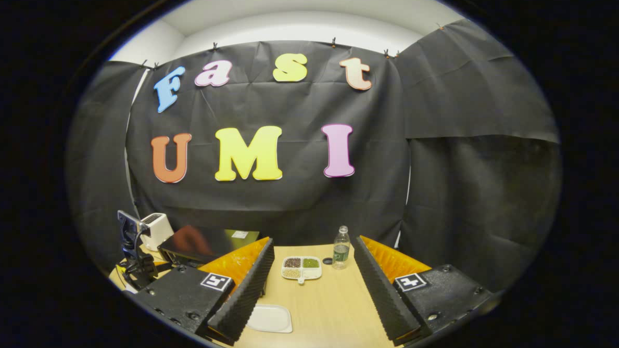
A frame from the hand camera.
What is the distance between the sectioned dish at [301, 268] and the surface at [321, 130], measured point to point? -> 73.5 cm
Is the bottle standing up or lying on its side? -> Standing upright
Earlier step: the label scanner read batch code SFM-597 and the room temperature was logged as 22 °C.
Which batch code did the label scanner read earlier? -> The label scanner read batch code SFM-597.
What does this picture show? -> A gripper's open jaws point towards a table with a few items on it, with large colourful letters on a black backdrop behind.
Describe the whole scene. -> A wooden table stands in front of black cloth hung with colourful letters that spell "Fast UMI". On the table are a clear bottle and a small white dish with several filled sections. The gripper's two jaws, with orange and black parts, reach in from the bottom of the view.
